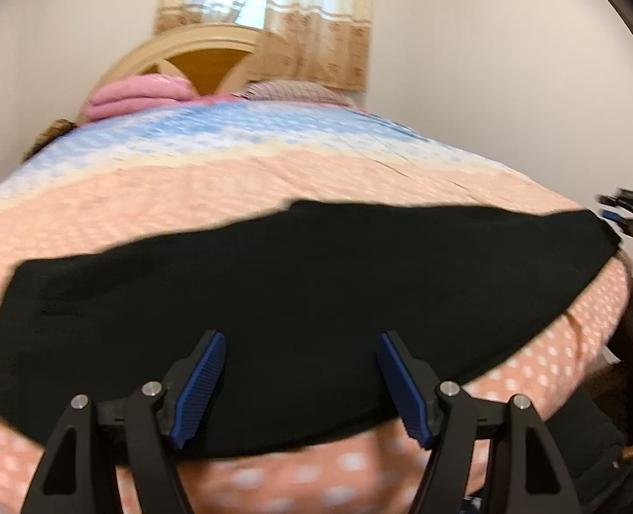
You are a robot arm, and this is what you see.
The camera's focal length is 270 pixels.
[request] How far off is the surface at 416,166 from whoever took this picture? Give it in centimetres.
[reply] About 49.4 cm.
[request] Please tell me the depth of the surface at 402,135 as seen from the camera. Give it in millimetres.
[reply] That's 789 mm.
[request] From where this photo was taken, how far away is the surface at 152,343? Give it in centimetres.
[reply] The surface at 152,343 sits about 10.9 cm away.
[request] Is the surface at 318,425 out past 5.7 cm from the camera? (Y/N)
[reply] Y
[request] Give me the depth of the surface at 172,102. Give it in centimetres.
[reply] Somewhere near 105.9 cm.
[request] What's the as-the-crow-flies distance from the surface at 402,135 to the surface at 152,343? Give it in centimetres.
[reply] ~88.8 cm
